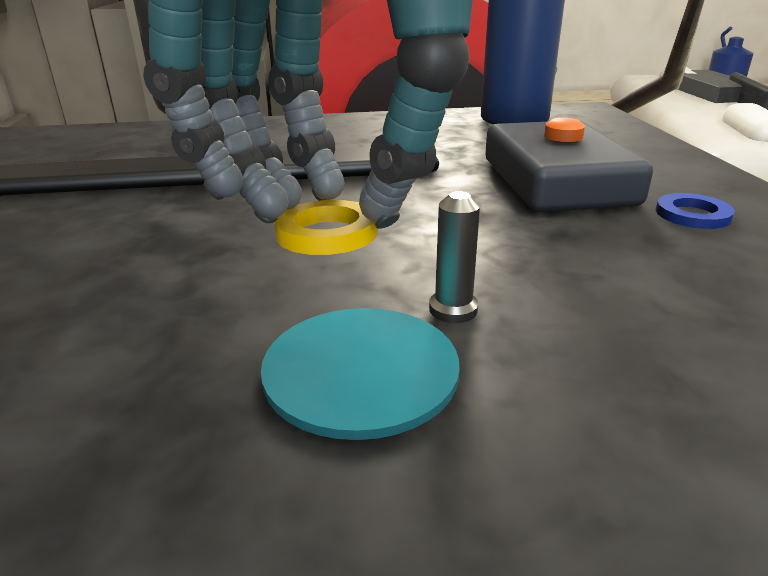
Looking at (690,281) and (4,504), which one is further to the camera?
(690,281)

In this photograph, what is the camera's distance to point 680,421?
0.238m

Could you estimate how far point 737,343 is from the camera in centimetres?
28.4

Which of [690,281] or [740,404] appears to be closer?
[740,404]

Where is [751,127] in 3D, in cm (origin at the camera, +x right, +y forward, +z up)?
(167.3, 265.9, 73.1)

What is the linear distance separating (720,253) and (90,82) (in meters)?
3.941

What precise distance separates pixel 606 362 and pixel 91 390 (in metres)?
0.234

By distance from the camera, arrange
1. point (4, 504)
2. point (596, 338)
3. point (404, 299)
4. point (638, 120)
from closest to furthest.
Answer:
point (4, 504) → point (596, 338) → point (404, 299) → point (638, 120)

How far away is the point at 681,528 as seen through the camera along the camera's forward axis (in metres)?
0.194

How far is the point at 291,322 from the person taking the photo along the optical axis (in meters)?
0.304

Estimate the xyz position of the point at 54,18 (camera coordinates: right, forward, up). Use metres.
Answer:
(-1.890, 3.350, 1.546)

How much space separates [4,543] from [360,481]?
11.9cm

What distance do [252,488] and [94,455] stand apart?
0.066 meters

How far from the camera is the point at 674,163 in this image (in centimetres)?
52.0

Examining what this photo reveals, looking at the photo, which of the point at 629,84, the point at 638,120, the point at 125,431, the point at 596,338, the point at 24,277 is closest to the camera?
the point at 125,431

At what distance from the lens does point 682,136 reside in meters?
2.853

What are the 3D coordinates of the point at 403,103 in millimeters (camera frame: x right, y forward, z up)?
(6, 186, 59)

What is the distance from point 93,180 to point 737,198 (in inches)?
19.83

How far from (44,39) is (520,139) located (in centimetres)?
383.1

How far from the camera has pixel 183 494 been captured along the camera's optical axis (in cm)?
20.9

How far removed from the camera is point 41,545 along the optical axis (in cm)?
19.1

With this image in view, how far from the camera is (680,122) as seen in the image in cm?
297.6
